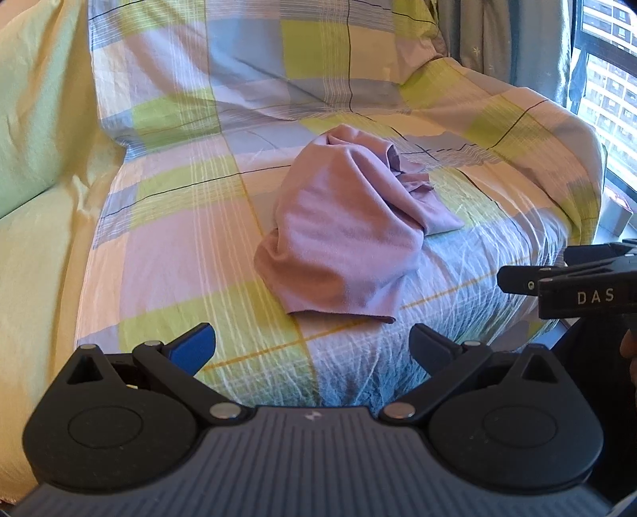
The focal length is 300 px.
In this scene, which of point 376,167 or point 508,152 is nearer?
point 376,167

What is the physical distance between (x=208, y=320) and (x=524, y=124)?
0.66 meters

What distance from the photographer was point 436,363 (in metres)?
0.10

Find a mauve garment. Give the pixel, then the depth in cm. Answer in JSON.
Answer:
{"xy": [342, 238], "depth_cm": 26.9}

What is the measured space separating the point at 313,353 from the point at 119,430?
20.6cm

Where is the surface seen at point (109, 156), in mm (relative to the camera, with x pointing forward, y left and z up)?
(498, 433, 207)

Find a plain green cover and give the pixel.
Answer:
(35, 222)

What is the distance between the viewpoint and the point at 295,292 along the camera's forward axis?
0.25m

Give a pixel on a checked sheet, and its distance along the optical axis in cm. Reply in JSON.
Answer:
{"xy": [191, 246], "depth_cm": 31.2}

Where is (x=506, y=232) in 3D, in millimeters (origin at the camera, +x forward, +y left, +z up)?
(349, -270, 29)

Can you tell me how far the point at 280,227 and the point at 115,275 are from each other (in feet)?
0.67

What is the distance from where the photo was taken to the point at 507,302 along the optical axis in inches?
13.39

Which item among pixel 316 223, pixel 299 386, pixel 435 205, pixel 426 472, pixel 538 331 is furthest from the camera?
pixel 538 331

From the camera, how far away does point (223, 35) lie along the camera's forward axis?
17.25 inches

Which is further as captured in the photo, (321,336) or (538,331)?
(538,331)

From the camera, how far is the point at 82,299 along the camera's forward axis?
264 mm

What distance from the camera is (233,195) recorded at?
0.38 metres

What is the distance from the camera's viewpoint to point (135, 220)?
1.151 feet

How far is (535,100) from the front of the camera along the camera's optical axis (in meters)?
0.43

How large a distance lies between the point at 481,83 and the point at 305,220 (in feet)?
2.00
